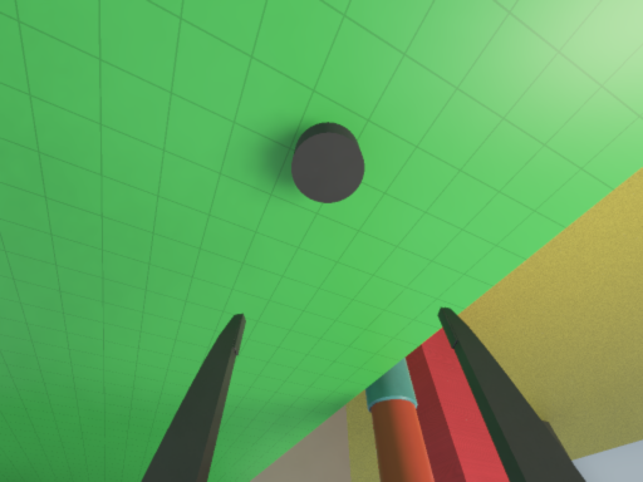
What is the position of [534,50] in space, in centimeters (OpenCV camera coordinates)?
(14.6, -13.0, 18.3)

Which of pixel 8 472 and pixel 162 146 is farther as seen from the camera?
pixel 8 472

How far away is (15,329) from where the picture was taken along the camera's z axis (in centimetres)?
37.3

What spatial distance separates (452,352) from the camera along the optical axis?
4.690 ft

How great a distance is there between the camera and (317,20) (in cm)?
17.3

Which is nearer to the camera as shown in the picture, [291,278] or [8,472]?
[291,278]

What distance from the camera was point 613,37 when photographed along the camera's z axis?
178mm

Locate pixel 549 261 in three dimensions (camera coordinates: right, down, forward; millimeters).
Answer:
(1122, 102, 1316)

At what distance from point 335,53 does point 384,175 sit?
100 mm

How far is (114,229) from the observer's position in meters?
0.27

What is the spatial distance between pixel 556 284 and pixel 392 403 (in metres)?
1.47

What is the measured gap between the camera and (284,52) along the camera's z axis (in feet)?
0.60

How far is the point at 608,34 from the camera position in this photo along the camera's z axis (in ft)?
0.58

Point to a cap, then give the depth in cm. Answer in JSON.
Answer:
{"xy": [327, 163], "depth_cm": 19.9}

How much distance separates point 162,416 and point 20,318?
33.3 cm

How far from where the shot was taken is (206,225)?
0.27m

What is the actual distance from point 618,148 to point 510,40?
0.14 m
